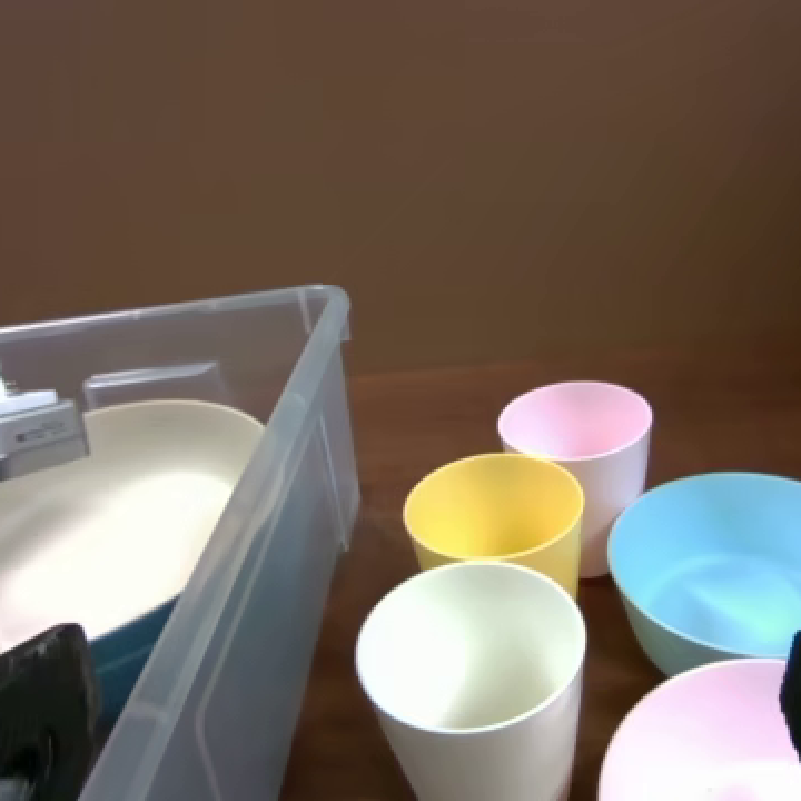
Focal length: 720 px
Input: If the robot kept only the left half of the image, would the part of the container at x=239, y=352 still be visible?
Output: yes
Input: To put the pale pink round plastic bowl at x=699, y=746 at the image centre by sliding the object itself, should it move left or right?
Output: left
